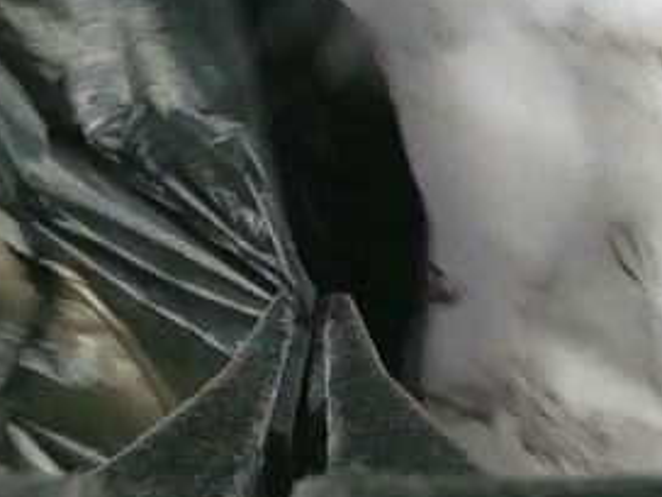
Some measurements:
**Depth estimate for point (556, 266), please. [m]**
About 0.20 metres from the camera.

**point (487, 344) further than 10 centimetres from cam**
Yes

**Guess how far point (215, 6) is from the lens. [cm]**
About 18 centimetres.

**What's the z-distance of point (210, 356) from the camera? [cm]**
Close to 18 centimetres.

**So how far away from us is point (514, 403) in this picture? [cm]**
About 21 centimetres.

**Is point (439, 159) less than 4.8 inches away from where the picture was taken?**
No

